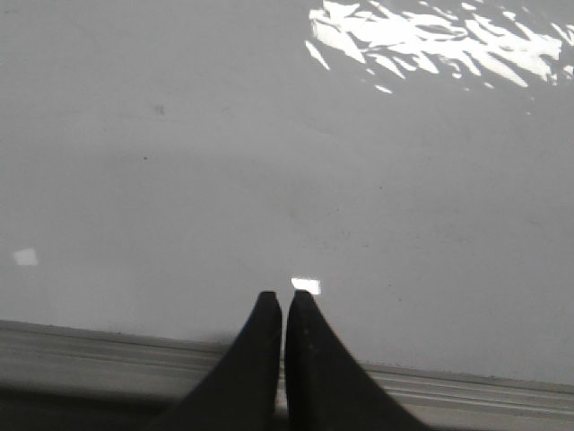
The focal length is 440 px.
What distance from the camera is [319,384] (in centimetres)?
7.4

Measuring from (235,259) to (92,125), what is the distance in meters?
0.070

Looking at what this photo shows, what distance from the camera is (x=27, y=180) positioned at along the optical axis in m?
0.158

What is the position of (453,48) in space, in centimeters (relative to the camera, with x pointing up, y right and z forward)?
(5.5, 6.2, 16.6)

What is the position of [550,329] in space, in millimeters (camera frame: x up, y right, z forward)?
(-47, 93, 159)

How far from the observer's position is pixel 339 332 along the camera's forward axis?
0.157 m

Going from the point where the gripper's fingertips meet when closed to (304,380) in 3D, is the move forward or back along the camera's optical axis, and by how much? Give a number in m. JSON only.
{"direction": "back", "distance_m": 0.040}

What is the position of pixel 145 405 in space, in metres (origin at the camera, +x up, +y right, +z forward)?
(-0.070, -0.048, 0.150)

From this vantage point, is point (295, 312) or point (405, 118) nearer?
point (295, 312)

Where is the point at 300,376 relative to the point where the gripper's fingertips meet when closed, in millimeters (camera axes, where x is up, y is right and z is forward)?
(0, 3, -34)

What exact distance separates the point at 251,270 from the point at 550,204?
0.111 metres

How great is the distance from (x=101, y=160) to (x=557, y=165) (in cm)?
16.5

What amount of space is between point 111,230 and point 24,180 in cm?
3.5

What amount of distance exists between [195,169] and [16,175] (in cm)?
6.3

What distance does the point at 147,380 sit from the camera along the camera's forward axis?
15.2 cm

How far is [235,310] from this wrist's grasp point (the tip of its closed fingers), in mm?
44

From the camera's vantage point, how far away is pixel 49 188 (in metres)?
0.158

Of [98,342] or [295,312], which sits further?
[98,342]

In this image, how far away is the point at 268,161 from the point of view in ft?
0.530

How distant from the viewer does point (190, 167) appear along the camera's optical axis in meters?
0.161

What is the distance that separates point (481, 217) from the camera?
0.161 meters

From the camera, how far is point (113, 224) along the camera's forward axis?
0.519ft

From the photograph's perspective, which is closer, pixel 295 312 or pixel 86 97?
pixel 295 312

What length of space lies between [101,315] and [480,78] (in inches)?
6.33

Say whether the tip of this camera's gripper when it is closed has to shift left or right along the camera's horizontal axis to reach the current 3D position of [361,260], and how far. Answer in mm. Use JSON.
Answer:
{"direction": "right", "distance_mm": 27}
